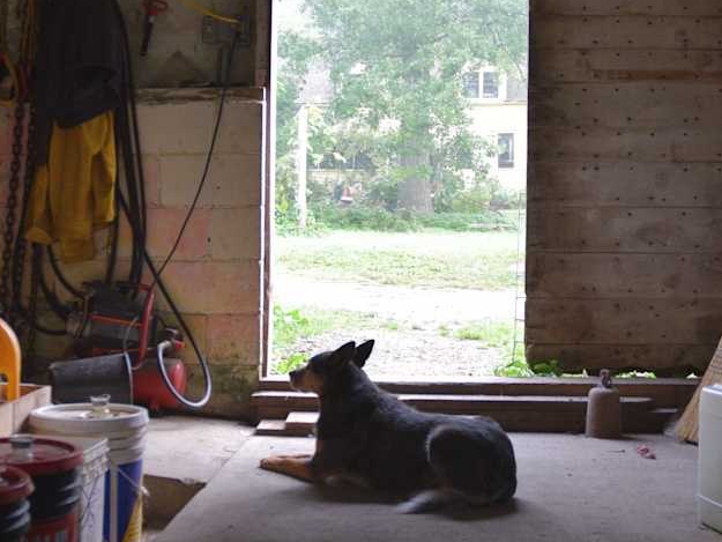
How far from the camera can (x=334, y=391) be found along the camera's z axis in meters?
3.90

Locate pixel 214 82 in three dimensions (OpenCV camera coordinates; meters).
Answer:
(-0.81, -1.03, 5.49)

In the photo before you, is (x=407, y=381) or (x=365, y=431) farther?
(x=407, y=381)

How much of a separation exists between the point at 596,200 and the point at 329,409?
2.48 m

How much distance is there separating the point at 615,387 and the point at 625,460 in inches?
35.2

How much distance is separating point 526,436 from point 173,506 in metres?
1.81

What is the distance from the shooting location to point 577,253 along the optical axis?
568 cm

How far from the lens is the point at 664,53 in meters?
5.62

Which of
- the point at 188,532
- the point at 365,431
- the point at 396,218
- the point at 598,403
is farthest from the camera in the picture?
the point at 396,218

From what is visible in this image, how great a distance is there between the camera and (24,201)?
5436mm

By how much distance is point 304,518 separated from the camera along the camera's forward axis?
338 centimetres

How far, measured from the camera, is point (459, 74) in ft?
54.5

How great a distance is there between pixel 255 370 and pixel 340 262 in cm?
714

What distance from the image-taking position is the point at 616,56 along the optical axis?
18.5ft

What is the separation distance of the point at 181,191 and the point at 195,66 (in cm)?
70

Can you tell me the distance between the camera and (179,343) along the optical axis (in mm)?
5348

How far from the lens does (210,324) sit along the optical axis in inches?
216

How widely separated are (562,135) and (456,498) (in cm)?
277

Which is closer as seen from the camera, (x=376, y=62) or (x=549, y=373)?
(x=549, y=373)

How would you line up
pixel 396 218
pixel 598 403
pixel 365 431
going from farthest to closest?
pixel 396 218 → pixel 598 403 → pixel 365 431

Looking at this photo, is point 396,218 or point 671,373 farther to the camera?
point 396,218

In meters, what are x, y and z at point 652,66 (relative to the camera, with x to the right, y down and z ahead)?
(1.62, -1.14, 5.63)

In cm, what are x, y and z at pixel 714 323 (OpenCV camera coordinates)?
(196, 29, 563)
